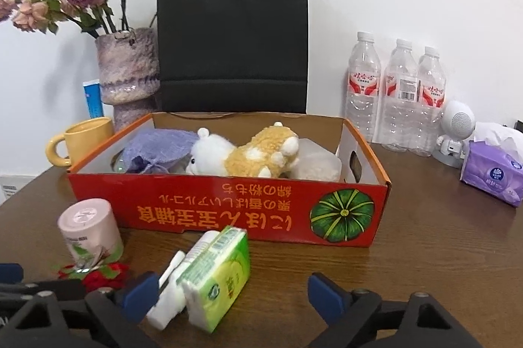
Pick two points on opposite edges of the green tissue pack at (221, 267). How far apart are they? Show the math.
Actual span: about 7.2 cm
Edges: (188, 314), (246, 233)
Span in pixels = sqrt((246 - 188)^2 + (314 - 233)^2) = 100 px
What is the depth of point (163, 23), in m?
0.383
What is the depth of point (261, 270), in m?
0.239
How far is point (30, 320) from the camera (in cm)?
6.4
